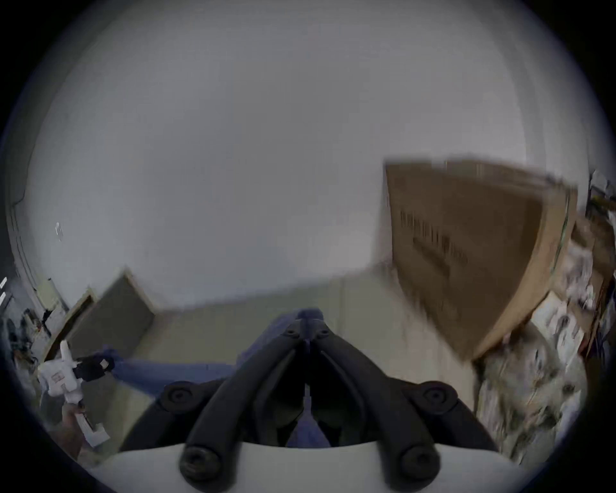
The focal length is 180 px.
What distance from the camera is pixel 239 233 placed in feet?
2.447

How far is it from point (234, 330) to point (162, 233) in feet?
1.922

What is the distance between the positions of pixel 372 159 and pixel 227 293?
93.3 centimetres

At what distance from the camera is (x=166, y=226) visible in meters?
0.696

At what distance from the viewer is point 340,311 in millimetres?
613

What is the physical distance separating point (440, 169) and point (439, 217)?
0.130 meters

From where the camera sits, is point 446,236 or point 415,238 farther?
point 415,238

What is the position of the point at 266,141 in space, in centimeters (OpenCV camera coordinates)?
(-15.1, -38.4, 58.3)

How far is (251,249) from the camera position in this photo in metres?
0.789

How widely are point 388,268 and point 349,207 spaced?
313 millimetres

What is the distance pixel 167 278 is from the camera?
2.758ft

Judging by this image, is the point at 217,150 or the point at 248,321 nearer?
the point at 217,150

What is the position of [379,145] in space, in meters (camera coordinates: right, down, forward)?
(0.278, -0.397, 0.608)

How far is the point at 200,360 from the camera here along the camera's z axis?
1.718 feet

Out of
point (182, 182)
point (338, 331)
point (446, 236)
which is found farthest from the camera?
point (182, 182)

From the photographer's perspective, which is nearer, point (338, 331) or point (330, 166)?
point (338, 331)

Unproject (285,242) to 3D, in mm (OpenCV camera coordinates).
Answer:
(-96, -19, 783)

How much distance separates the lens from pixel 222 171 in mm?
617

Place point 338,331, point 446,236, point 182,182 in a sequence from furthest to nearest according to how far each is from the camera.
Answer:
point 182,182 → point 338,331 → point 446,236

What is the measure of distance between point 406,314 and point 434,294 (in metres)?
0.113

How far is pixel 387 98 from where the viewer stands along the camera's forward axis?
0.513 meters

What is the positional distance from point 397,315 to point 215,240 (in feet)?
2.585

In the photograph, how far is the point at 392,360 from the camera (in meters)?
0.400
